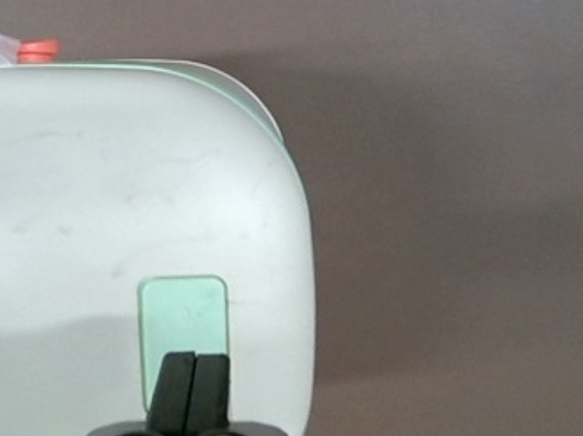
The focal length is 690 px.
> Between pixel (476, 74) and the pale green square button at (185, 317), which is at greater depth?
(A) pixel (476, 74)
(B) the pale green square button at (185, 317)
(A)
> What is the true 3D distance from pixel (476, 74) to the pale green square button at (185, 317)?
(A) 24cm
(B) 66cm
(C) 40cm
(A)
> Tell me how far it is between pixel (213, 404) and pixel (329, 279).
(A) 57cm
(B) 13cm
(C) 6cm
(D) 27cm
(D)
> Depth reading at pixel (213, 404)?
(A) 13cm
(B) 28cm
(A)
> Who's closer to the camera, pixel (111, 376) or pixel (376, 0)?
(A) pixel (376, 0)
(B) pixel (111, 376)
(B)
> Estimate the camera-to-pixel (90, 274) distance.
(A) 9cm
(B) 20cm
(B)
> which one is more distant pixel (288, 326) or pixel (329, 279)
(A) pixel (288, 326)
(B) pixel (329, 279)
(B)
